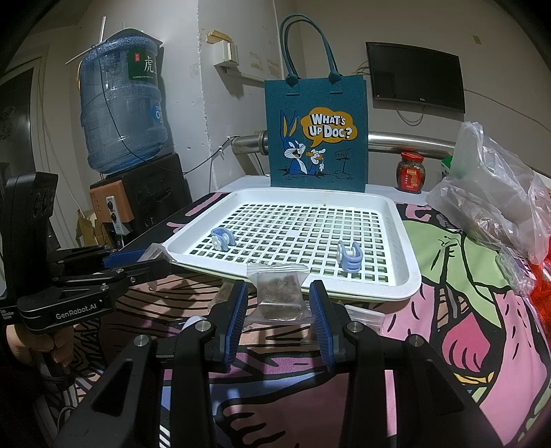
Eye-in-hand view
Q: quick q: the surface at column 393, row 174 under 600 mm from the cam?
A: No
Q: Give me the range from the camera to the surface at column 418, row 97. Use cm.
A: 101.5
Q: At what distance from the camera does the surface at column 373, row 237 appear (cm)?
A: 28.0
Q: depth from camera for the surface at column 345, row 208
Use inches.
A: 14.7
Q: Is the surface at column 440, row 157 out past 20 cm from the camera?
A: Yes
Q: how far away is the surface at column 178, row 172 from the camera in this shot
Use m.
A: 0.572
